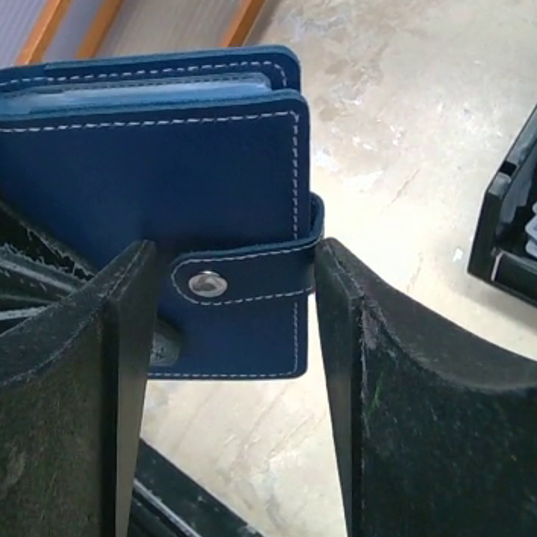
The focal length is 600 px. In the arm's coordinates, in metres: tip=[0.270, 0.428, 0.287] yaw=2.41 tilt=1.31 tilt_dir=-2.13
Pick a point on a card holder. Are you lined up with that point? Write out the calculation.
Card holder: pixel (179, 150)
Spot straight below the gripper: (234, 251)
Offset right in the picture: about 0.004 m
Offset up in the picture: about 0.015 m
Picture right, in the arm's axes = (cos(yaw), sin(yaw)) = (cos(2.41), sin(2.41)) = (-0.744, 0.668)
Picture up, in the arm's axes = (-sin(yaw), cos(yaw)) = (-0.668, -0.744)
Move = offset right * picture right + offset up * picture up = 0.004 * (-0.744, 0.668) + 0.015 * (-0.668, -0.744) = (-0.013, -0.008) m
New position = tip + move = (0.270, 0.428) + (-0.013, -0.008) = (0.257, 0.420) m
Distance to move = sqrt((-0.013)^2 + (-0.008)^2) = 0.015 m
Lined up (within 0.02 m)? 0.015 < 0.02, so yes
